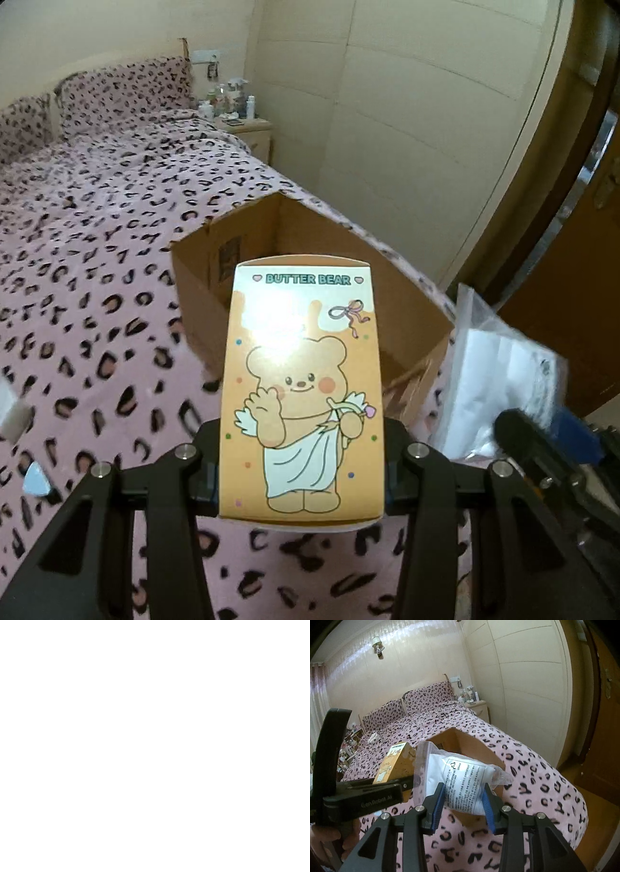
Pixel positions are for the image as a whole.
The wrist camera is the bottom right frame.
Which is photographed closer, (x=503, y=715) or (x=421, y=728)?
(x=421, y=728)

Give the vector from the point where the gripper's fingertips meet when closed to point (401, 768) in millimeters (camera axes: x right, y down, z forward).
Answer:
(-86, -17, 20)

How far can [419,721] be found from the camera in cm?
116.4

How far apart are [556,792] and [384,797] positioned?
0.45 meters

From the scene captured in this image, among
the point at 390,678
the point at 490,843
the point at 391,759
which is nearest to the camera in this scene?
the point at 391,759

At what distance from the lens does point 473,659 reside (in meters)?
1.41

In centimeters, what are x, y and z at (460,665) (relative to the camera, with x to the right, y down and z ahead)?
(-3.3, -148.0, 158.6)

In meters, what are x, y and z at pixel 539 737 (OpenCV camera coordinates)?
(0.732, -0.150, 0.953)

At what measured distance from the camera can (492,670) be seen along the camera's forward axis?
1165 mm

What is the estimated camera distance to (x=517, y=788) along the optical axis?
1.141ft

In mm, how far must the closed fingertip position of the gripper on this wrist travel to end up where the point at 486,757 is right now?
187

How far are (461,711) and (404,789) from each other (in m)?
1.09

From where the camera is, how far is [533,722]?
3.121 feet

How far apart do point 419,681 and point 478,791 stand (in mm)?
1950

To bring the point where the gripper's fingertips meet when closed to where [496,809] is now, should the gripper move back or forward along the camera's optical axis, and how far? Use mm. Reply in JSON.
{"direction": "back", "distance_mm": 57}

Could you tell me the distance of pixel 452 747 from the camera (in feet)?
1.38

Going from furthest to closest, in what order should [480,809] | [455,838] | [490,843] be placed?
1. [455,838]
2. [490,843]
3. [480,809]

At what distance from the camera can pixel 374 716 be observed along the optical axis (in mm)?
1407

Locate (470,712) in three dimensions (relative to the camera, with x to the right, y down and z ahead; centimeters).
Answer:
(8.6, -41.2, 115.6)

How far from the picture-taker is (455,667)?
62.33 inches

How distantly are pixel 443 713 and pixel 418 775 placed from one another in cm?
105.6

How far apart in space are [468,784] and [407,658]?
2.10 metres

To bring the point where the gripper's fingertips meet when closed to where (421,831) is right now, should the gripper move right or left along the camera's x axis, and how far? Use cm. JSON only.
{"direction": "left", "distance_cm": 2.6}

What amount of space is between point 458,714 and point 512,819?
3.423 ft

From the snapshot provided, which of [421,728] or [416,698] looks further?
[416,698]

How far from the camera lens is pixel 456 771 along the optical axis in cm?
11.2

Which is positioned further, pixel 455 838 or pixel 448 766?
pixel 455 838
